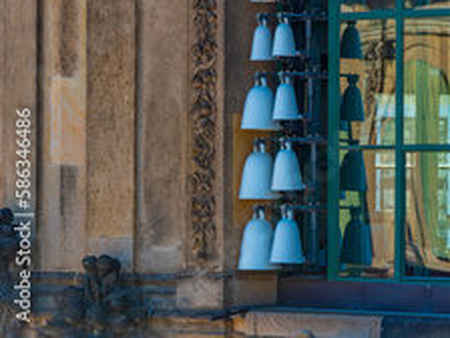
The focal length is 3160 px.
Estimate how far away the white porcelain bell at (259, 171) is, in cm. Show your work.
Edge pixels: (260, 142), (264, 200)
Actual span ~ 38.8 cm
Apparent span = sqrt((264 - 260)**2 + (200 - 142)**2) = 58 px
Depth = focal length * actual span / apparent span = 3160 * 38.8 / 58 = 2113.9 cm
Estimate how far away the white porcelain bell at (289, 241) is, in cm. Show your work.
Edge pixels: (287, 209), (287, 266)
Actual span ~ 37.7 cm
Apparent span = 266 - 209 = 57 px
Depth = focal length * actual span / apparent span = 3160 * 37.7 / 57 = 2090.0 cm
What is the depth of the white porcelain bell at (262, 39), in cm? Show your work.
Edge pixels: (261, 17), (260, 61)
Actual span ~ 30.3 cm
Apparent span = sqrt((261 - 260)**2 + (61 - 17)**2) = 44 px
Depth = focal length * actual span / apparent span = 3160 * 30.3 / 44 = 2176.1 cm
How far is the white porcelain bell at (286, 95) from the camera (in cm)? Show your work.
Edge pixels: (285, 74), (296, 120)
Actual span ~ 32.0 cm
Apparent span = sqrt((296 - 285)**2 + (120 - 74)**2) = 47 px
Depth = focal length * actual span / apparent span = 3160 * 32.0 / 47 = 2151.5 cm
